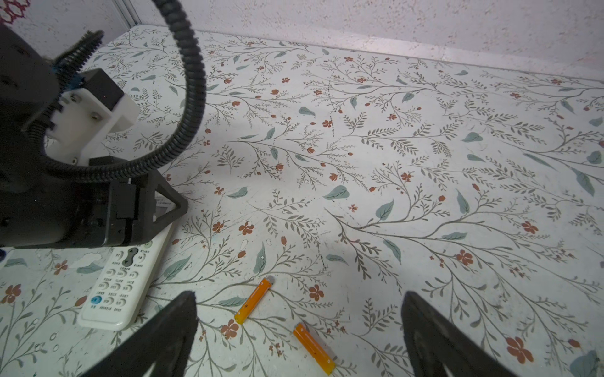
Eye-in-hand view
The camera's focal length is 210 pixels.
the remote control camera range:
210 mm
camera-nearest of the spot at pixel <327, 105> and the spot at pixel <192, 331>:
The spot at pixel <192, 331>
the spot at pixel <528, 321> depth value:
195 mm
